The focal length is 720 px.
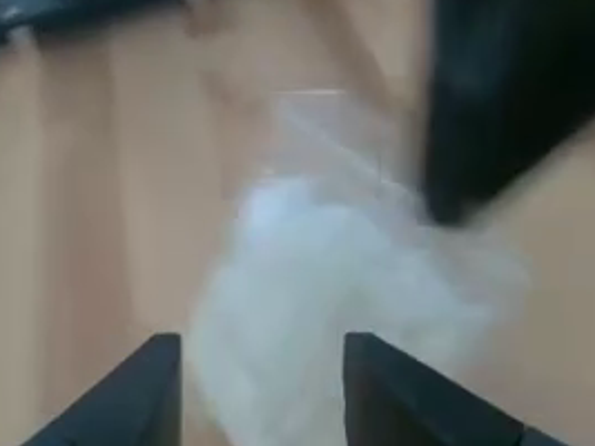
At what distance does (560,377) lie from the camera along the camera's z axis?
0.751 ft

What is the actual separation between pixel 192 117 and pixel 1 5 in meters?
0.16

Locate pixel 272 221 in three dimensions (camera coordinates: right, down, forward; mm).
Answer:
(-11, 0, 291)

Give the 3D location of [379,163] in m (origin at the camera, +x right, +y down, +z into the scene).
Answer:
(0.033, -0.024, 0.307)

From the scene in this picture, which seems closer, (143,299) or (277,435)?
(277,435)

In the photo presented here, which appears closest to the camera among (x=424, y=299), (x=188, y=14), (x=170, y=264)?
(x=424, y=299)

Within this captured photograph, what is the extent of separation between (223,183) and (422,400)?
0.24 m

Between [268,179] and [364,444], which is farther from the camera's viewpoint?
[268,179]

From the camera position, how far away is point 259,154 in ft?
1.06

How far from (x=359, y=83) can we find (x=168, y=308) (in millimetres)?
148

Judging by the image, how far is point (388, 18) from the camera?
0.38 m

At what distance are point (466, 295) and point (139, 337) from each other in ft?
0.38

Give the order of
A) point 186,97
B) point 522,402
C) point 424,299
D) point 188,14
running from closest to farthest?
point 522,402, point 424,299, point 186,97, point 188,14

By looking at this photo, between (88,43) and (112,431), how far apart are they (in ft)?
1.25

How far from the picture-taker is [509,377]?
9.10 inches

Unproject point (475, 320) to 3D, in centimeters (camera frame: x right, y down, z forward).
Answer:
(5.8, 3.2, 24.7)

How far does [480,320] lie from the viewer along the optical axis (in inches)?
9.72

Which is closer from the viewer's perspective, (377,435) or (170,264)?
(377,435)

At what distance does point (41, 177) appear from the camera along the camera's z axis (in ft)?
1.09

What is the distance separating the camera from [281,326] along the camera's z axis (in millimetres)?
255

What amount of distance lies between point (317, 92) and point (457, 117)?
201mm

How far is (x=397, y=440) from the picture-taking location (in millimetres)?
85

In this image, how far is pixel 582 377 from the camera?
0.749ft
